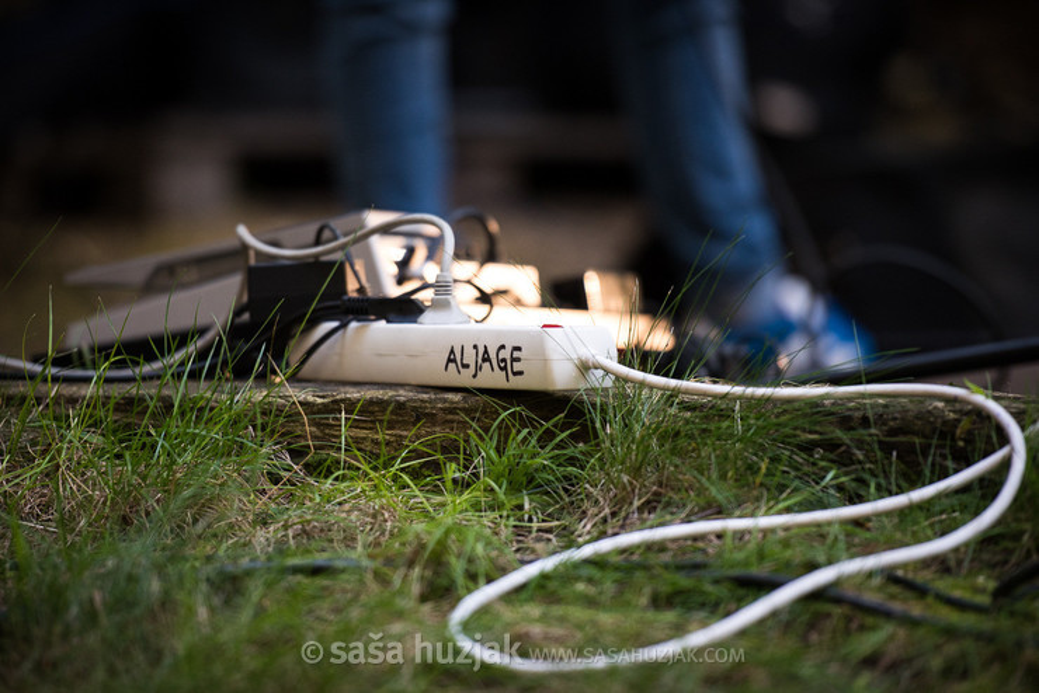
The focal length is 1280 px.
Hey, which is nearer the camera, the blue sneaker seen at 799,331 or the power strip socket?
the power strip socket
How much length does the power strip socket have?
28.2 cm
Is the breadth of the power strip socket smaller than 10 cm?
yep
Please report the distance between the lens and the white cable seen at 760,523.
96.8 cm
